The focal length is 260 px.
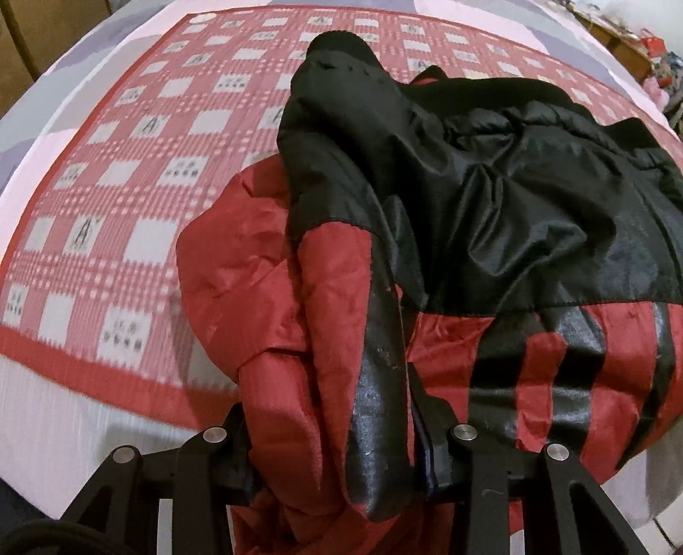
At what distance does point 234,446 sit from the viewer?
69 mm

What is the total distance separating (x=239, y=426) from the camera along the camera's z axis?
7.6cm

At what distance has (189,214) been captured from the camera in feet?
0.59

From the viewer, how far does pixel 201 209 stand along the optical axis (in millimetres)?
182

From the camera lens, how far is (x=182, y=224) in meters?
0.18

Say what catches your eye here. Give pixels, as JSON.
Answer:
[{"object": "red checked mat", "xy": [106, 183]}, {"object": "black-cuffed sleeve", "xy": [337, 106]}]

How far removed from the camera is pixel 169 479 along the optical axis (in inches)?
1.93
